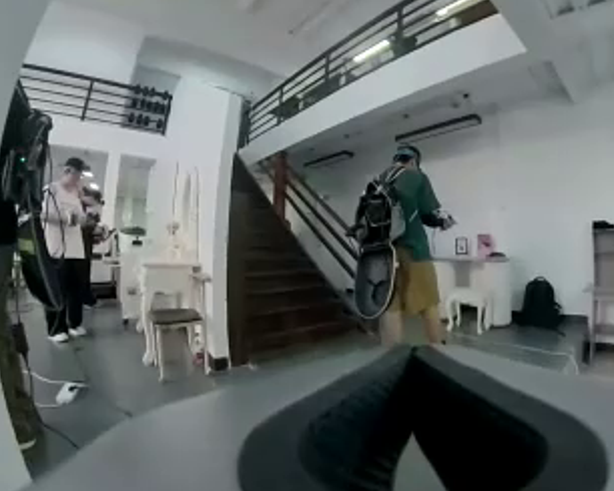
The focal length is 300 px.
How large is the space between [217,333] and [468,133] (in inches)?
134.72

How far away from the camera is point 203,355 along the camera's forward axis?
2314 mm

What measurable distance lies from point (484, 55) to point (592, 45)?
101.4 centimetres

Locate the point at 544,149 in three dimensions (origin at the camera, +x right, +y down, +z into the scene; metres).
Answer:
(2.460, -0.993, 2.384)

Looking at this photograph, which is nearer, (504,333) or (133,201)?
(504,333)

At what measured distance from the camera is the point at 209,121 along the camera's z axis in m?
2.498

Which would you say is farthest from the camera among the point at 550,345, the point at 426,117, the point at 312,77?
the point at 312,77

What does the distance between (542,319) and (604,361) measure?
29.05 inches

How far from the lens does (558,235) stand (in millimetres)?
2347

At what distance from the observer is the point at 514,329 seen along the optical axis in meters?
2.511

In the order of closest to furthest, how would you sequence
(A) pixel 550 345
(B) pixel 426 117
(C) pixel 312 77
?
(A) pixel 550 345 → (B) pixel 426 117 → (C) pixel 312 77

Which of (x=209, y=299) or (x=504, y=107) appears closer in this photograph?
(x=209, y=299)

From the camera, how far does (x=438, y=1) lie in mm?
2369

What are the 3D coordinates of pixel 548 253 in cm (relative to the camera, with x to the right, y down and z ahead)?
(244.7, 16.7, 244.9)

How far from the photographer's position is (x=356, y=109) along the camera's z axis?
3.132 metres

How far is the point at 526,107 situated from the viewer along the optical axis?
98.31 inches

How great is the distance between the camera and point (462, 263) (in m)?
3.299

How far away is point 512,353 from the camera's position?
1.989 meters

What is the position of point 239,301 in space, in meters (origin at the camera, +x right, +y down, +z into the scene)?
(-0.506, 0.418, 2.362)

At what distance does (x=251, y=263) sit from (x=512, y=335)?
9.118ft

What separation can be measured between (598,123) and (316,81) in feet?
12.510

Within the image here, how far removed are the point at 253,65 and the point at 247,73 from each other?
0.298 metres

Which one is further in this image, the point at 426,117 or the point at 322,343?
the point at 426,117
